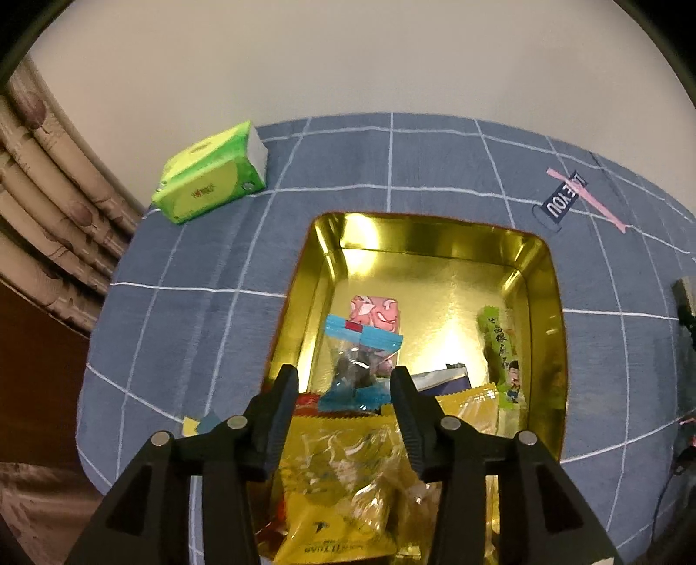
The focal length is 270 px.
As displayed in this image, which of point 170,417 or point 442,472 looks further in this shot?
point 170,417

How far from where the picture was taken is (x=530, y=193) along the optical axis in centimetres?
22.5

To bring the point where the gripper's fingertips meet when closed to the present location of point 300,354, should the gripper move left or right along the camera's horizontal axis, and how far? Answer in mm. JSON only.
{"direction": "left", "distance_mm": 31}

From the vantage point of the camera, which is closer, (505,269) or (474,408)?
(474,408)

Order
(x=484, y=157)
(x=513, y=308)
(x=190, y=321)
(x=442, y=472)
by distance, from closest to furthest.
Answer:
(x=442, y=472) < (x=513, y=308) < (x=190, y=321) < (x=484, y=157)

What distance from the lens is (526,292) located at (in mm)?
183

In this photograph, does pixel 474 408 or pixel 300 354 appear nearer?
pixel 474 408

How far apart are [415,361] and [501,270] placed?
0.107m

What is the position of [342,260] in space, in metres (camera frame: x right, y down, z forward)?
(-0.001, -0.032, 0.220)

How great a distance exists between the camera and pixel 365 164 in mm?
274

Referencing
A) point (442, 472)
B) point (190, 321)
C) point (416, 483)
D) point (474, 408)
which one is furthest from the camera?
point (190, 321)

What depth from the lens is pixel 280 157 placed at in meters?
0.309

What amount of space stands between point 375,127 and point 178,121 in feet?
1.242

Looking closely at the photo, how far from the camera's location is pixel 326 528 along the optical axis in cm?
9.7

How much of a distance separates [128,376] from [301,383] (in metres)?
0.208

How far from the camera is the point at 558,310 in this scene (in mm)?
129

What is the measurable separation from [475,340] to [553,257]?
125 millimetres

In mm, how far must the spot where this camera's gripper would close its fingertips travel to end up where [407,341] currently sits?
71

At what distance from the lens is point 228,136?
0.252 m

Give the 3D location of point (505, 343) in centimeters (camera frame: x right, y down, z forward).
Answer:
(11.2, 3.0, 15.8)

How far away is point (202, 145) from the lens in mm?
257

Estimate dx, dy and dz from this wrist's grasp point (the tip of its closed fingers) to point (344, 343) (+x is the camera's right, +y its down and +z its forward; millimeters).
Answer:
(1, -11, 12)

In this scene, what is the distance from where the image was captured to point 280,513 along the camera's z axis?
0.433ft

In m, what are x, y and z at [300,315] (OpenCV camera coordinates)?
(-0.029, 0.011, 0.180)

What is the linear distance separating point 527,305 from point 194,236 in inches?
13.73

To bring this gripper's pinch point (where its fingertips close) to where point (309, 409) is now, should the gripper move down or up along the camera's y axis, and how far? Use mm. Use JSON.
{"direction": "down", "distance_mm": 35}

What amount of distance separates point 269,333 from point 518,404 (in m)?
0.195
